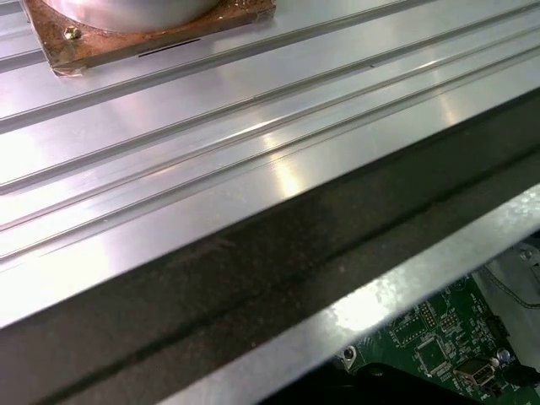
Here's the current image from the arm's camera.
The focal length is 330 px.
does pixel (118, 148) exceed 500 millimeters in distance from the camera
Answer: no
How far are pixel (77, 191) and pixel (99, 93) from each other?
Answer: 67 millimeters
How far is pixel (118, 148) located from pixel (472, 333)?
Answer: 246 millimeters
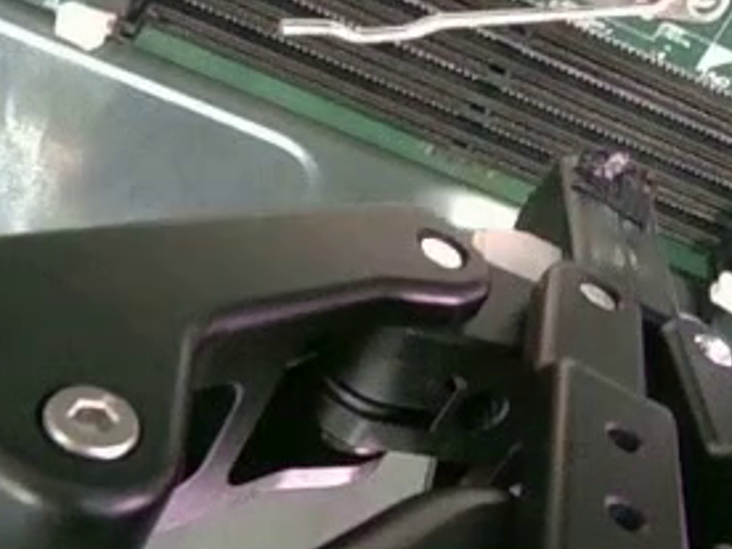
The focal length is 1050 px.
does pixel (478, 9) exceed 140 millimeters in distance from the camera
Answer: yes
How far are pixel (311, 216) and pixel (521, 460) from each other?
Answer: 34 millimeters
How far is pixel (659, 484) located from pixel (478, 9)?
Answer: 138 millimeters
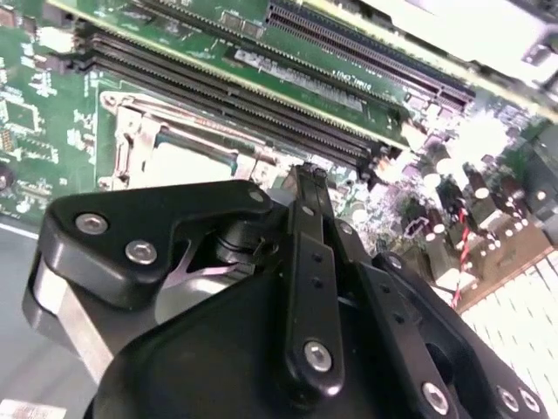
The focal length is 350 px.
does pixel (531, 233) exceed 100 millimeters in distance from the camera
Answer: yes
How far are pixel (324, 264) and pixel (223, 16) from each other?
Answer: 107 millimeters
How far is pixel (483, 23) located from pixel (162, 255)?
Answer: 82 millimeters
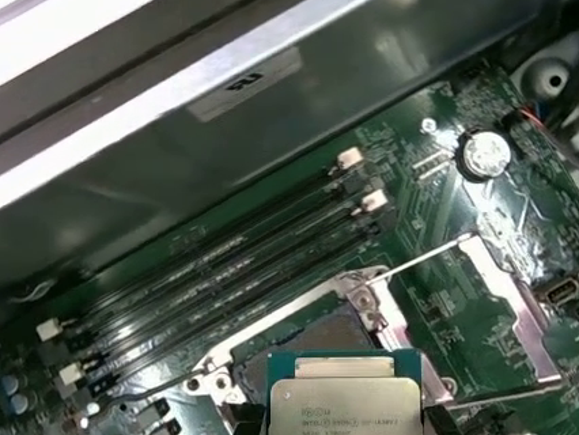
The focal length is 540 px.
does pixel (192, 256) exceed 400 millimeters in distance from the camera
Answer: no
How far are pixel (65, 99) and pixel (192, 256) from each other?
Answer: 151 millimeters
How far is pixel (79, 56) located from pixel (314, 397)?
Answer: 103 millimeters
